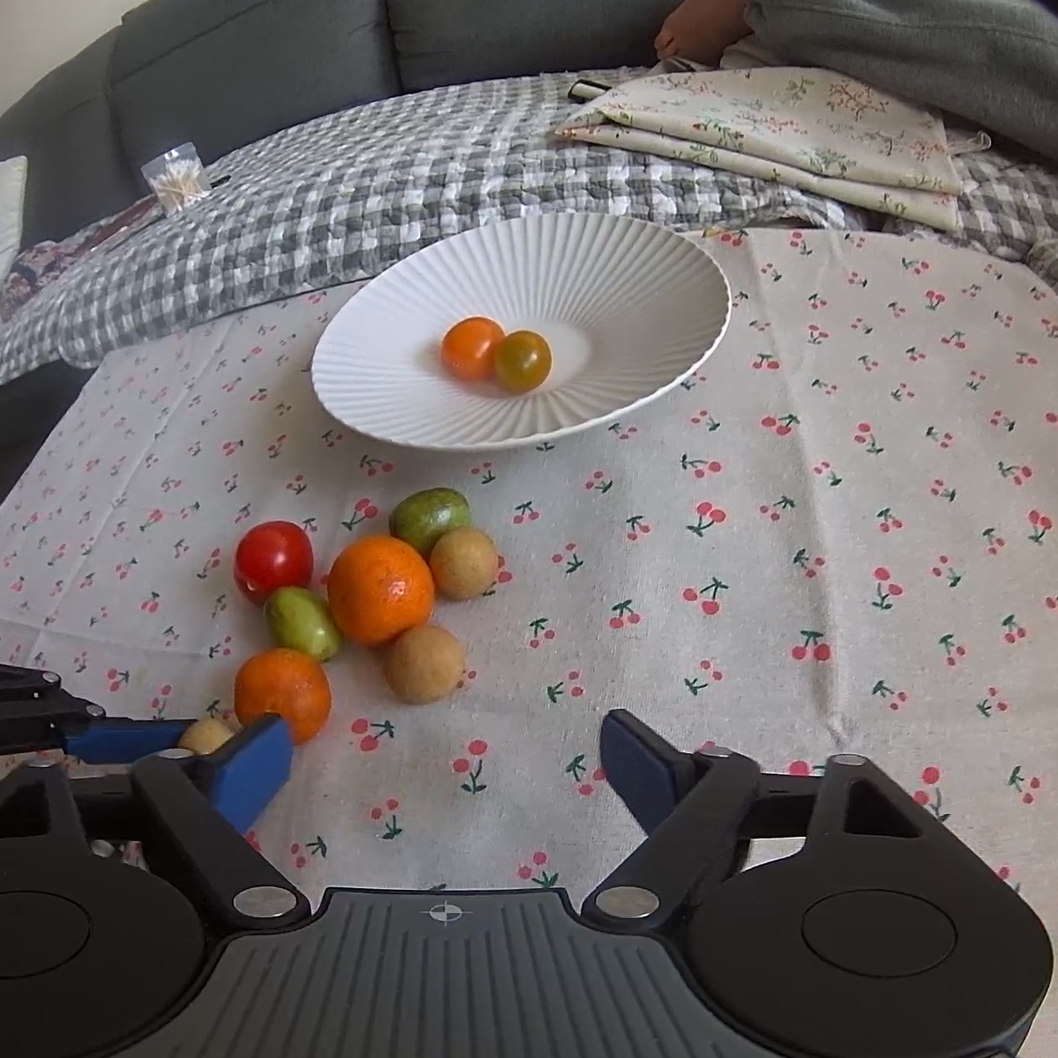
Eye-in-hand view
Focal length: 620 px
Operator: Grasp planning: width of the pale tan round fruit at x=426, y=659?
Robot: 2.9 centimeters
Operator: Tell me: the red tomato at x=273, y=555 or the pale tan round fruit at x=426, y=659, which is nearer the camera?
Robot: the pale tan round fruit
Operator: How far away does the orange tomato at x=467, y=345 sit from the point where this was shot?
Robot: 30.1 centimeters
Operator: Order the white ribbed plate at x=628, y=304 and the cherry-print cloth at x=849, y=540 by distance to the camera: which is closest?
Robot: the cherry-print cloth
